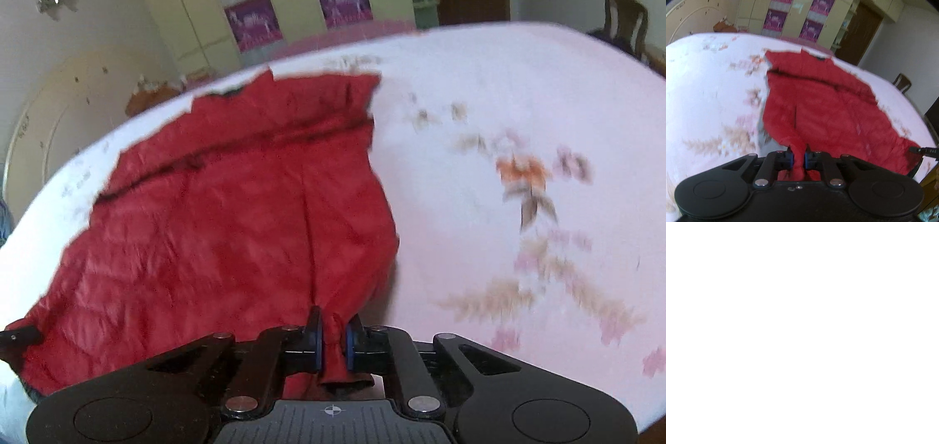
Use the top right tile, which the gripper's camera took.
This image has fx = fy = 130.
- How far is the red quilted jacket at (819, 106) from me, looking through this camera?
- Its depth is about 29.1 centimetres.
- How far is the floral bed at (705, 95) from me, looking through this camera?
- Its depth is about 21.2 centimetres.
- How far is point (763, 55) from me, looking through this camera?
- Its depth is about 42.3 centimetres.
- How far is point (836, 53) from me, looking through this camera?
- Its depth is about 285.0 centimetres.
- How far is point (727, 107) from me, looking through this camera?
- Its depth is about 21.6 centimetres.
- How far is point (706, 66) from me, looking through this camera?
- Its depth is about 27.7 centimetres.
